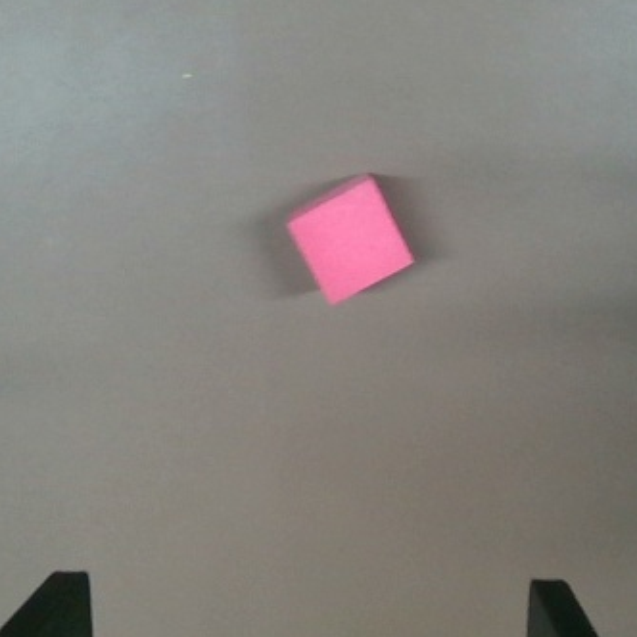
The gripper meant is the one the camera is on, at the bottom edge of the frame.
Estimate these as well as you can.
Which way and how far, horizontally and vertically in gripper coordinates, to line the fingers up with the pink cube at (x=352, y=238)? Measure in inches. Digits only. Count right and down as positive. (0.3, -3.8)
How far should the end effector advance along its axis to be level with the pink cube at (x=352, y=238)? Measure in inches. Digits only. 12.1
